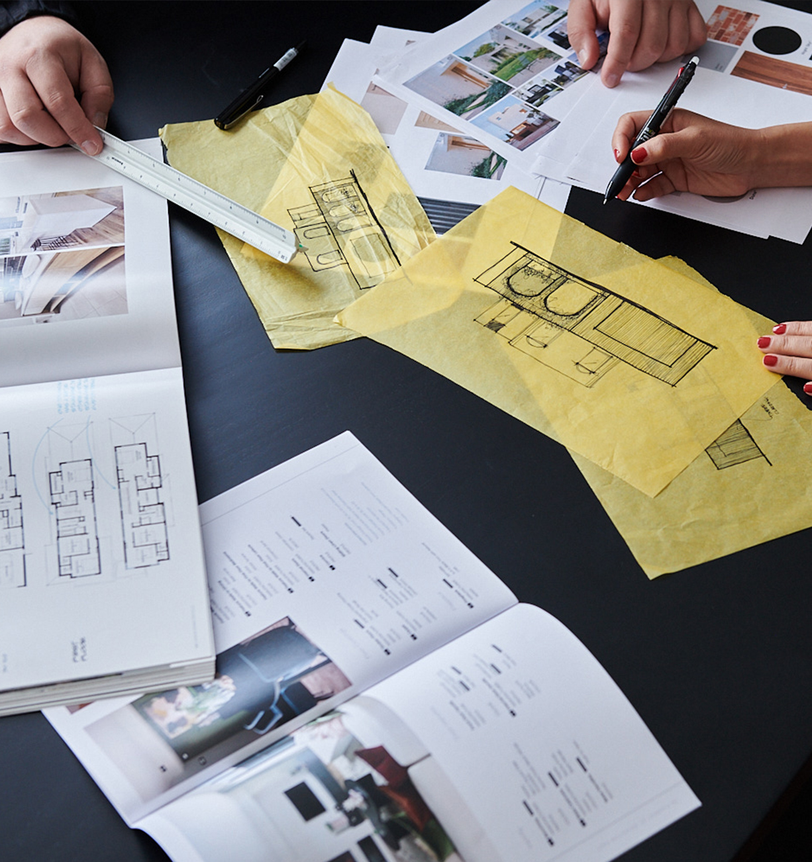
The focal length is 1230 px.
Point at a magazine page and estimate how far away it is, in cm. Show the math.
Position in the image: (291, 622)
Opposite edges: (102, 784), (422, 508)
Apparent size = √((422 - 102)² + (784 - 508)²) = 423 px
Physical size ≈ 26.6 cm
Depth = focal length × physical size / apparent size = 1230 × 26.6 / 423 = 77.3 cm
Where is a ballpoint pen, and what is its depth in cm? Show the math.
Position in the image: (652, 128)
Opposite edges: (603, 202), (697, 57)
Apparent size = √((697 - 603)² + (202 - 57)²) = 173 px
Physical size ≈ 13.9 cm
Depth = focal length × physical size / apparent size = 1230 × 13.9 / 173 = 98.8 cm
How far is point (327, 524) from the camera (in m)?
0.81
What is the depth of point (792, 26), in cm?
111.0
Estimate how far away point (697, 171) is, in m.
1.00
